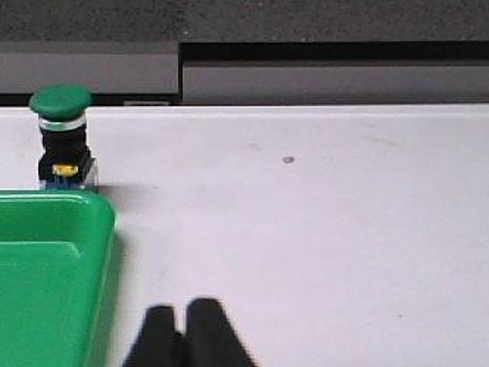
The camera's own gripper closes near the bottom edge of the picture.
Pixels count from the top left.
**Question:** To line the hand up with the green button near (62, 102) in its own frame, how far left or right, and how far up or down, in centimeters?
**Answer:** left 7.5, down 5.0

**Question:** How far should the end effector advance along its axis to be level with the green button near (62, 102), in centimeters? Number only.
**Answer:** 32.2

